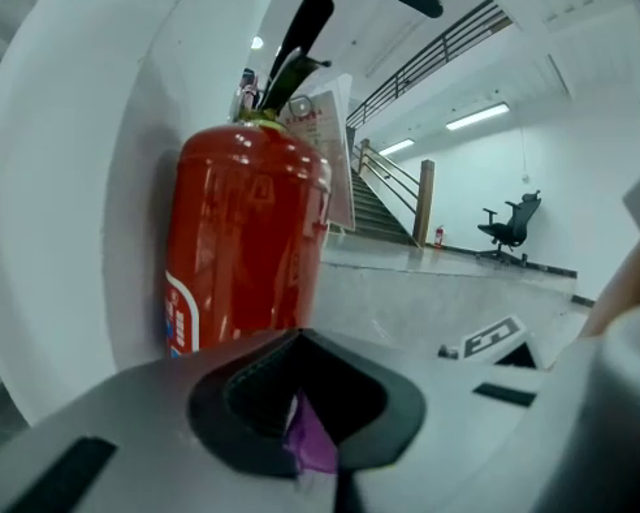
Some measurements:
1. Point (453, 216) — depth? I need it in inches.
~129.7 in
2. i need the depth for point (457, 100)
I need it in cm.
~225.4 cm
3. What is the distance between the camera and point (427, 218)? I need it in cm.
~267.7 cm
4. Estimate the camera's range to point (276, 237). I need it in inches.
~4.5 in
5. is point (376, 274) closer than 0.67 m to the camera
yes
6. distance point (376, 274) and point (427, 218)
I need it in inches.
~111.6 in
